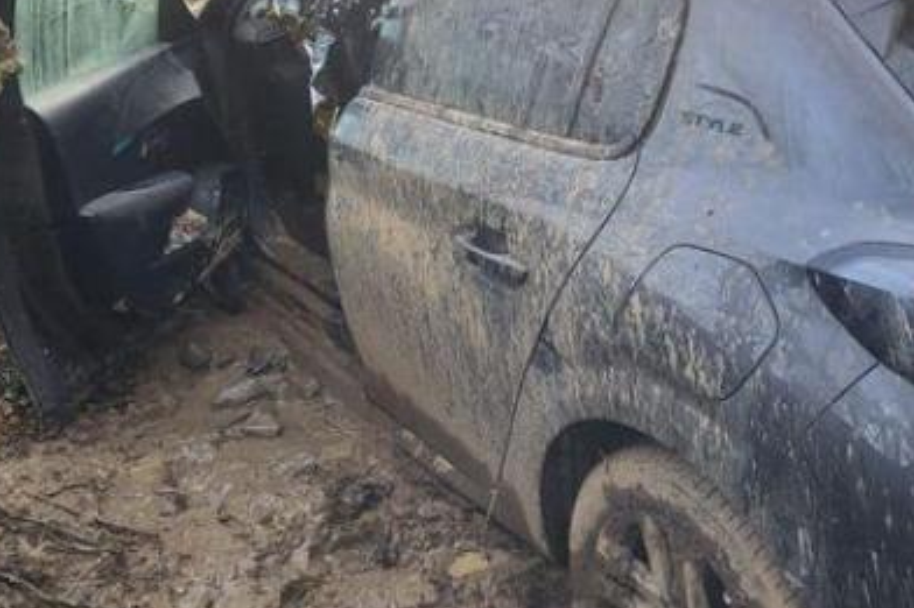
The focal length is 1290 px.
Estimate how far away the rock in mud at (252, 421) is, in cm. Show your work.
Edge pixels: (228, 427), (282, 430)
True size ≈ 15.8 cm
Size in the image = √((282 - 228)² + (430 - 427)²) = 54 px
Distance = focal length · true size / size in the image = 1290 · 15.8 / 54 = 377.4 cm
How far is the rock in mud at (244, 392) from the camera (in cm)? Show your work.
Edge pixels: (215, 406), (275, 378)
True size ≈ 20.1 cm
Size in the image = √((275 - 215)² + (406 - 378)²) = 66 px
Distance = focal length · true size / size in the image = 1290 · 20.1 / 66 = 392.9 cm
